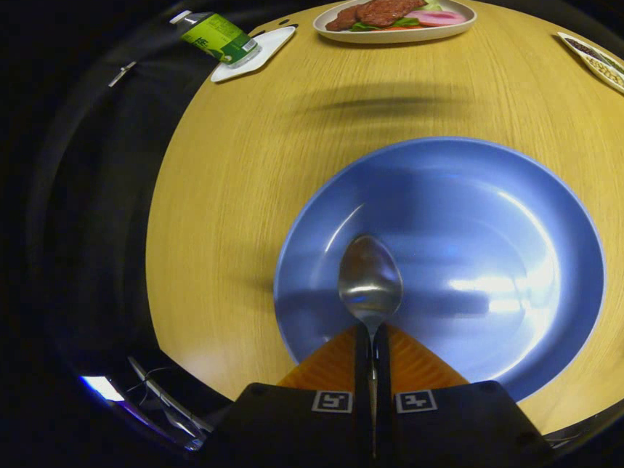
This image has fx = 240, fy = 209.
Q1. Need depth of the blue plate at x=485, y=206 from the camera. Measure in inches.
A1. 4.5 in

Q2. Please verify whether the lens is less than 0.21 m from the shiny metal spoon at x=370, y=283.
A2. yes

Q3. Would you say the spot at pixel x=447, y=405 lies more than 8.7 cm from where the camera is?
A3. no

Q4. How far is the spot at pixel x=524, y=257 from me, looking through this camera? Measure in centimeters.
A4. 10.0 cm

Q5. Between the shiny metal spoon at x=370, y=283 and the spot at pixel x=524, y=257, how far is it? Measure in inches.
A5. 3.9 in

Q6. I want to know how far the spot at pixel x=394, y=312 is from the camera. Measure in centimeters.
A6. 13.1 cm

